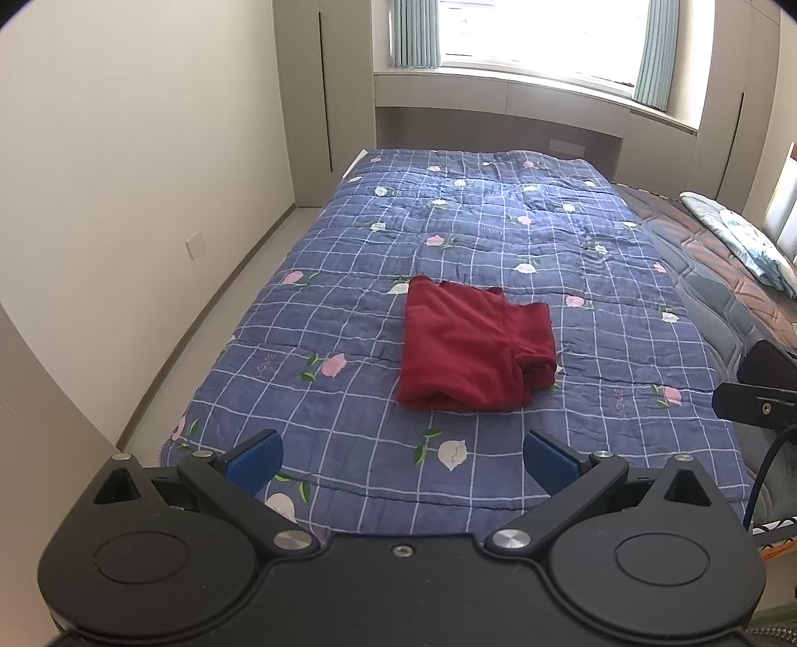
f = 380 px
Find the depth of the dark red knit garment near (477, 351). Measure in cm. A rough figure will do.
57

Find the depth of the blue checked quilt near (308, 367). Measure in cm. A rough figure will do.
61

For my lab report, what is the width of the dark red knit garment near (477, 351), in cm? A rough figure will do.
23

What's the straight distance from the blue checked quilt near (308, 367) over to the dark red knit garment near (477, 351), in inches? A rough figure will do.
11

